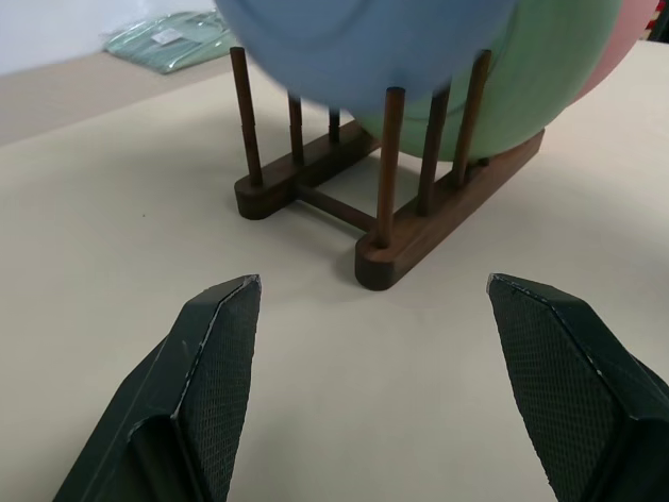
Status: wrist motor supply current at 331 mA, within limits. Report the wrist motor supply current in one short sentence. The wrist motor supply current is 331 mA.
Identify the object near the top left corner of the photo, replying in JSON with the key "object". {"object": "shiny pale green plastic-looking packet"}
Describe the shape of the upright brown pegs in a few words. Thin, straight cylinders
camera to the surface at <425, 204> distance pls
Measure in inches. Roughly 9.3 inches.
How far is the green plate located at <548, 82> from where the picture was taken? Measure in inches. Roughly 8.4 inches.
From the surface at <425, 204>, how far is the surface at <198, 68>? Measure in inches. Roughly 15.8 inches.
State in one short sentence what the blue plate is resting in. The blue plate is resting in a dark brown wooden rack.
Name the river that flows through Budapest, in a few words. The Danube
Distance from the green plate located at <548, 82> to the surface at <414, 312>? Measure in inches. Roughly 5.4 inches.
